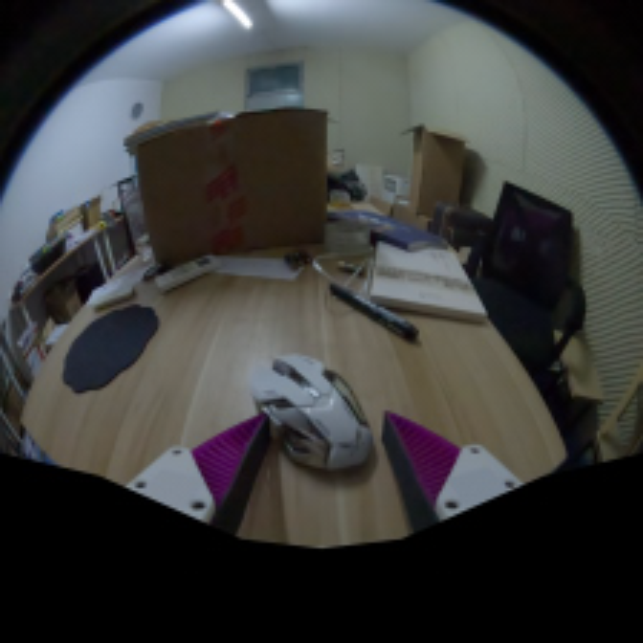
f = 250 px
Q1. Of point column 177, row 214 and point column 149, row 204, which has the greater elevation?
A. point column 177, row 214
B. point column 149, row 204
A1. B

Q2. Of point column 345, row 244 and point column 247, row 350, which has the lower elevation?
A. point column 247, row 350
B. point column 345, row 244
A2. A

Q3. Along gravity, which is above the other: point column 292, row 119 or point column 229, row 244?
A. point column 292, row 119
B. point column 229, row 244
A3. A

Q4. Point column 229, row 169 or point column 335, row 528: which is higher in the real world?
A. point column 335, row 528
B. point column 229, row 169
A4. B

